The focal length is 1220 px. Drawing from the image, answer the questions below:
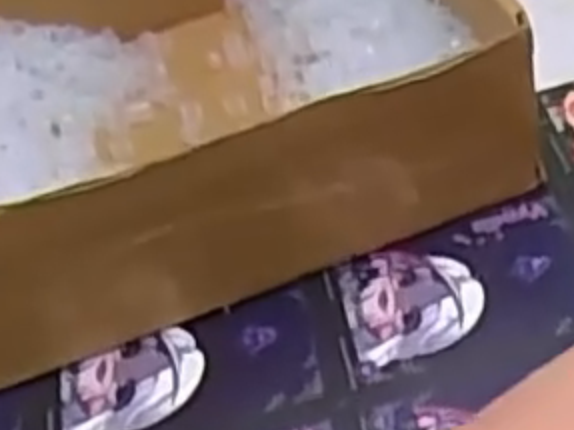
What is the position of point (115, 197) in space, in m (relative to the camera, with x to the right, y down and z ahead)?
(-0.049, -0.005, 0.361)

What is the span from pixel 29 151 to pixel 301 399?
151 millimetres

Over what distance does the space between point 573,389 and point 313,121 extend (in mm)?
161

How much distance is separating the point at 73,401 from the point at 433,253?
4.87 inches

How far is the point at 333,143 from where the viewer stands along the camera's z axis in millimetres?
377

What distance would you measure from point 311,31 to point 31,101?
0.361ft

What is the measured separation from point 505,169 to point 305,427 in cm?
11.1

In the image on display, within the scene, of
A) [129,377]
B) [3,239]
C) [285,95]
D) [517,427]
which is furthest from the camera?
[285,95]

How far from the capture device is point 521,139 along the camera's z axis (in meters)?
0.406

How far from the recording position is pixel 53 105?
0.484 m

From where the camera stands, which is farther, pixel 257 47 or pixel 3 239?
pixel 257 47

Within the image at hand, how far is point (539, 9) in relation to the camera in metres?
0.494

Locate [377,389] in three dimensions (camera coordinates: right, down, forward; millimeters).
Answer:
(28, 53, 378)

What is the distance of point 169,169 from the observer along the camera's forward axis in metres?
0.361

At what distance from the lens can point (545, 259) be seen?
15.68 inches

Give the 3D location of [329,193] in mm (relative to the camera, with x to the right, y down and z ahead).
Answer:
(13, -7, 392)

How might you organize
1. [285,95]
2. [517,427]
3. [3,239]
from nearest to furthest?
[517,427] < [3,239] < [285,95]

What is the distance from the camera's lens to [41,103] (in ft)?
1.582

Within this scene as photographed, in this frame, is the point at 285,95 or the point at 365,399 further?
the point at 285,95

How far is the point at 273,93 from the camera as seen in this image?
484 mm

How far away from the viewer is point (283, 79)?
19.11 inches

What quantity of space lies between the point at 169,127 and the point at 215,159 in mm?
120

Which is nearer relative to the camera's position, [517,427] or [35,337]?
[517,427]
